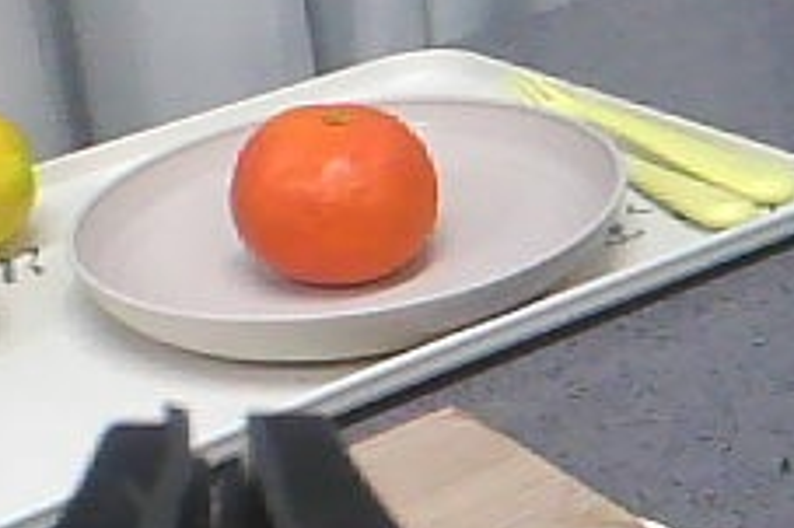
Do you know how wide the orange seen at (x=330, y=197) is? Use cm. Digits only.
6.9
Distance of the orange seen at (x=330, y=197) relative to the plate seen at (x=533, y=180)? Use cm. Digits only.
11.0
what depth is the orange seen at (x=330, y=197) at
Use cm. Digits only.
55.9
